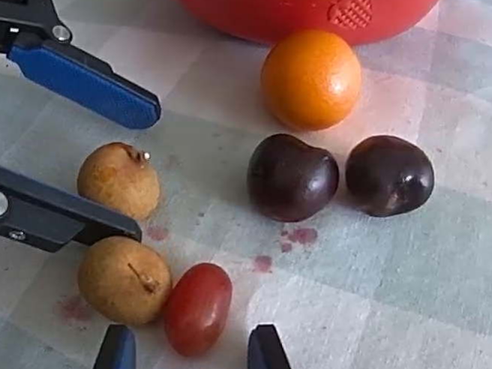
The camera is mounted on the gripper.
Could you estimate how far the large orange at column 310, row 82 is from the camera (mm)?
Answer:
Looks like 151 mm.
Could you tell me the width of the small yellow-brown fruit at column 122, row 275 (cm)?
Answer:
It's about 2.7 cm across.
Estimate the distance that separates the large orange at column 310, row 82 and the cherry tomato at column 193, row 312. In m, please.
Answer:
0.088 m
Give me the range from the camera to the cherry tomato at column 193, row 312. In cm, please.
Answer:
Approximately 12.5 cm.
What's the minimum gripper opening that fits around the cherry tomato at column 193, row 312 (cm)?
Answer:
1.8 cm or so.
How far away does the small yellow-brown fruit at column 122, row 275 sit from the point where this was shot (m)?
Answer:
0.128 m, roughly.
